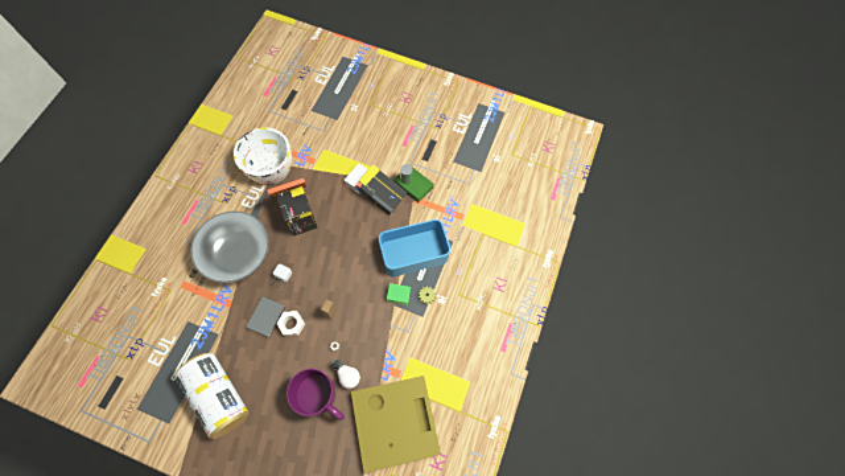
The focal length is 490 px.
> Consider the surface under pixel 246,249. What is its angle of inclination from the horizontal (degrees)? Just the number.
1
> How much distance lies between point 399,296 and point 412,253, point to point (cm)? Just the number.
9
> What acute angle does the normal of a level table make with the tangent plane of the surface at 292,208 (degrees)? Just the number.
90
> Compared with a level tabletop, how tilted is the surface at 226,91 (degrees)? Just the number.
0
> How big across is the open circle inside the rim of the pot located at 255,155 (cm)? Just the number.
10
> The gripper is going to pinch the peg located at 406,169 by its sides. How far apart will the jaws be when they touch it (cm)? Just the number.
2
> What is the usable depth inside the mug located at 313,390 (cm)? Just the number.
6
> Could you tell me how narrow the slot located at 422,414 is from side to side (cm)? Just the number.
2
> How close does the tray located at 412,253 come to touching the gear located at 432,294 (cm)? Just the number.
4
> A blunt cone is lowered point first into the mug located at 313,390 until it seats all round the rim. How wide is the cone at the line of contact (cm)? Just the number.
7
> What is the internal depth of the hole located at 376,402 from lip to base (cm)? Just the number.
1
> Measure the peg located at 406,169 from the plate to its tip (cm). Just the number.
4
